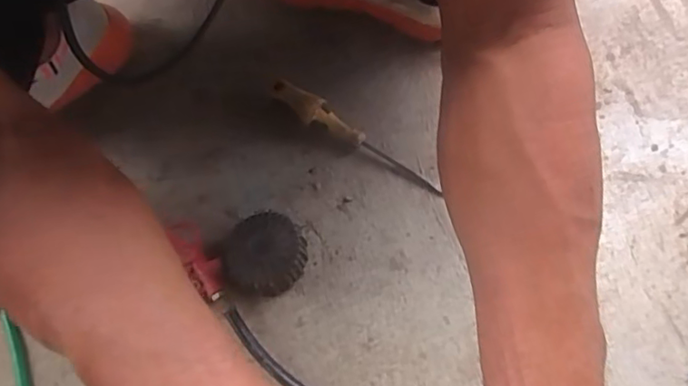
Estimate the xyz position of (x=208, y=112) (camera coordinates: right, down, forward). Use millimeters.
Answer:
(-151, -91, 625)

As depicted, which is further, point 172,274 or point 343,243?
point 343,243

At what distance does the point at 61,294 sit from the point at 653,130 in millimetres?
525

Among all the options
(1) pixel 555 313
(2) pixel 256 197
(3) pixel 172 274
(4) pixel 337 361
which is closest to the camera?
(1) pixel 555 313

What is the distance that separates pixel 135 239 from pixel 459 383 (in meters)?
0.30

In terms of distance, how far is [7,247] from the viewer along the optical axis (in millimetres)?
296

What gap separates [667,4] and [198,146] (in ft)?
1.80

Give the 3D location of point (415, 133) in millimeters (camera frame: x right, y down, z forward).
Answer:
(74, -63, 578)

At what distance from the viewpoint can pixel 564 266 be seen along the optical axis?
290mm

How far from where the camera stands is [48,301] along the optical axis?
30.1cm

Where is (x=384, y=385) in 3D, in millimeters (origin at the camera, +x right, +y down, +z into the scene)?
(34, 160, 489)

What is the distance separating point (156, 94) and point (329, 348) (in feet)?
1.12

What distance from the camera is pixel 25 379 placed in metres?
0.52

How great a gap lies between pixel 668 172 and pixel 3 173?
53.8cm

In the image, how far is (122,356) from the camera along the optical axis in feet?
0.99

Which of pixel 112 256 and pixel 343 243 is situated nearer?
pixel 112 256

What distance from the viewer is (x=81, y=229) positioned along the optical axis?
312mm

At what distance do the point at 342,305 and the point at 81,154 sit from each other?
0.869 feet

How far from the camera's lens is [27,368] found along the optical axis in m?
0.52

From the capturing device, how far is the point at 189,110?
0.62 meters

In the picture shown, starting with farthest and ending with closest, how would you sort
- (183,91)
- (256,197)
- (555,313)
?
(183,91), (256,197), (555,313)

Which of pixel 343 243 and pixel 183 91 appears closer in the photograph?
pixel 343 243

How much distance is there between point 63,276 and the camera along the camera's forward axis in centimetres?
30.2
